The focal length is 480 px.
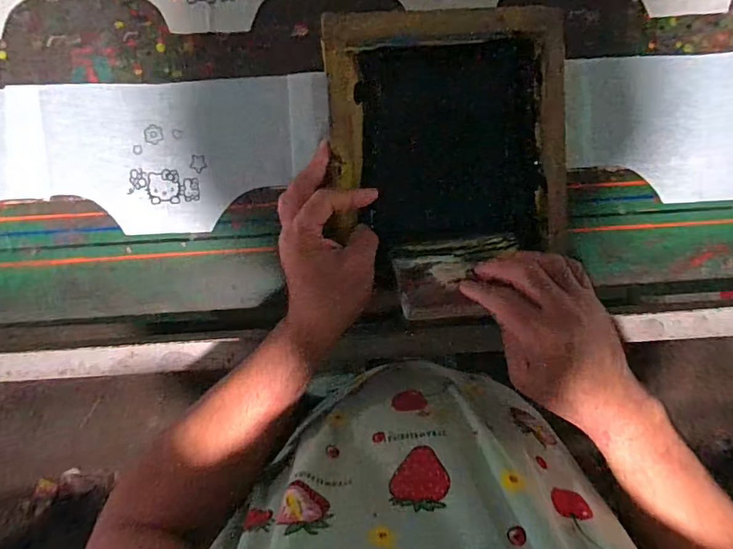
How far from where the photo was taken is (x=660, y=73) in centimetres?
49.5

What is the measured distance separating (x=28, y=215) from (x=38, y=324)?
0.114 metres

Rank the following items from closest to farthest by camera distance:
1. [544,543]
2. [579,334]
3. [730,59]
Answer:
[544,543] → [579,334] → [730,59]

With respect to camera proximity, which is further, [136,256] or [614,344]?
[136,256]

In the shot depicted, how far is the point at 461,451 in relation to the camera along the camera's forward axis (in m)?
0.372

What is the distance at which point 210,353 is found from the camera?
1.692ft

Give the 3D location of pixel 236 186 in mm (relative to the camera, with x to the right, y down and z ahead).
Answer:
(-135, -91, 500)

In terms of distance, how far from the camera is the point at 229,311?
513 millimetres

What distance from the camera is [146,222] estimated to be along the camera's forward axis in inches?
19.58

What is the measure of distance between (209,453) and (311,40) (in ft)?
1.326

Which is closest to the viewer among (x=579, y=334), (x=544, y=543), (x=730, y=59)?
(x=544, y=543)

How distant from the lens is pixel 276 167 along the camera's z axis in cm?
49.9

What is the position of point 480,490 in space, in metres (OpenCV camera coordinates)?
(0.081, 0.154, 0.343)

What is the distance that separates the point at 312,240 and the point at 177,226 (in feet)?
0.568

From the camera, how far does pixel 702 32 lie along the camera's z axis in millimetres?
505

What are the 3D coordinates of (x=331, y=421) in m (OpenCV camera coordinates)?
(-0.031, 0.129, 0.423)

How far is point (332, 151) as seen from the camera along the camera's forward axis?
17.74 inches

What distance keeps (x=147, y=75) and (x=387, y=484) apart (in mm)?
450

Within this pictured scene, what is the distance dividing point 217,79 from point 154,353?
0.294 metres

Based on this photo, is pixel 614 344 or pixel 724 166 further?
pixel 724 166

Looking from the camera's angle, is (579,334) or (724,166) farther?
(724,166)

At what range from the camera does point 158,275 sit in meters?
0.504

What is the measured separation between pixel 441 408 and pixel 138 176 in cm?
37.7
